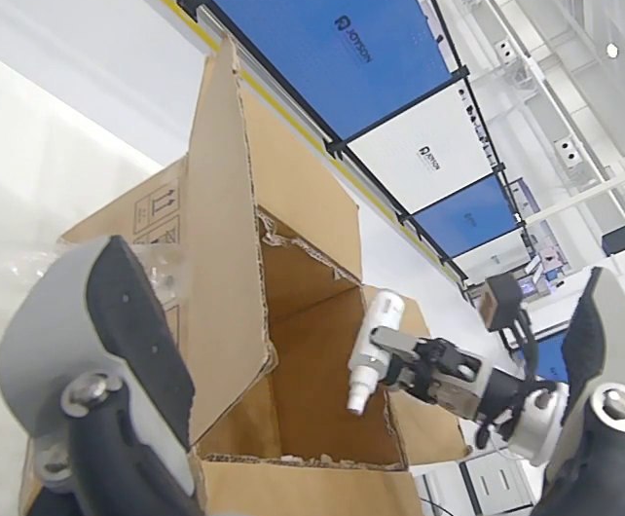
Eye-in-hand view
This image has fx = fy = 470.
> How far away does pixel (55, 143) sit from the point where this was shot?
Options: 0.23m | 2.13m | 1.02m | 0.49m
0.49m
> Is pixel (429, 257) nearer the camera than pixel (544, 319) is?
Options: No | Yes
Yes
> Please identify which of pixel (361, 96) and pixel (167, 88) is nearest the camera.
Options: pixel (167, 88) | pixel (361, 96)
pixel (167, 88)
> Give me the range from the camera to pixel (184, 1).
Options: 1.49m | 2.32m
2.32m
